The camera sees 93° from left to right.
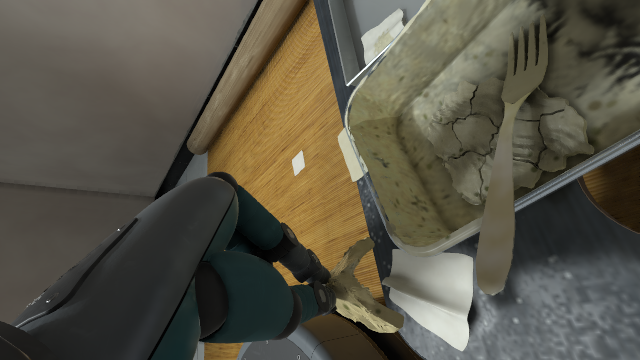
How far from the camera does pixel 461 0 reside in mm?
217

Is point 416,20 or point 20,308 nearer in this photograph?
point 416,20

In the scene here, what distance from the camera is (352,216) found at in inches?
27.97

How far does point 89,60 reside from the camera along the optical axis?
128.2 centimetres

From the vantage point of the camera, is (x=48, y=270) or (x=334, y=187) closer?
(x=334, y=187)

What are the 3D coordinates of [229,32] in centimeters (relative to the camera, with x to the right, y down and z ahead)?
(-37.5, -61.1, 126.5)

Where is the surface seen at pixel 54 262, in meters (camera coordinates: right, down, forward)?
(-1.703, 0.529, 1.959)

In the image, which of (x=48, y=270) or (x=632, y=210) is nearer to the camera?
(x=632, y=210)

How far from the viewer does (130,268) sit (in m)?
0.078

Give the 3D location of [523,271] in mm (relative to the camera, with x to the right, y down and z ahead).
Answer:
(130, 58, 195)

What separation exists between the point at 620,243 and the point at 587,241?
0.044 ft

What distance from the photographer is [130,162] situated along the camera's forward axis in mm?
2000

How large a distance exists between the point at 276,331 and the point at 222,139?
1.562 m

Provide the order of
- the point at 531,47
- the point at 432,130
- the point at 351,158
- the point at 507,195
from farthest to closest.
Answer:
1. the point at 351,158
2. the point at 432,130
3. the point at 531,47
4. the point at 507,195

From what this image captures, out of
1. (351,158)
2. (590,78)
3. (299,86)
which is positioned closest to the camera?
(590,78)

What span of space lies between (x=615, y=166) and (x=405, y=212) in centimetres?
31.4

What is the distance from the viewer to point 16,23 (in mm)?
1102

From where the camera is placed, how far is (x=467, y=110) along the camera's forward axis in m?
0.232

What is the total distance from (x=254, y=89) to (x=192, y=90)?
41.2cm

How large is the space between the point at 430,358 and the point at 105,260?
241mm

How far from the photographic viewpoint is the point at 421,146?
0.878 feet

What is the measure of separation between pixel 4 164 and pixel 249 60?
176.3 cm

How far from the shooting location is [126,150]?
187.8 centimetres
